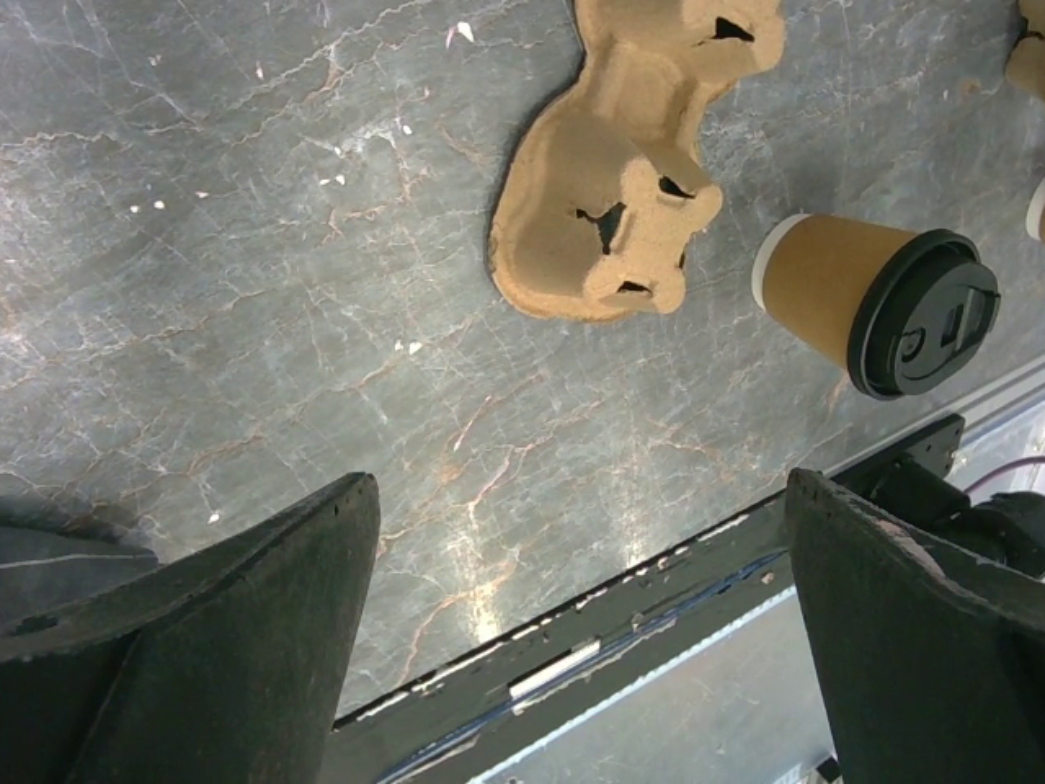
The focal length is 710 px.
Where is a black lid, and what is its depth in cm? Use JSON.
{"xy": [924, 319], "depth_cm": 33.1}
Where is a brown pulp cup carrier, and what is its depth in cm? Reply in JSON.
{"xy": [608, 200], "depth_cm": 28.2}
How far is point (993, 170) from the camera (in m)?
0.487
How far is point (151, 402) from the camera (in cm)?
26.3
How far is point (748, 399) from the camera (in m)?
0.456
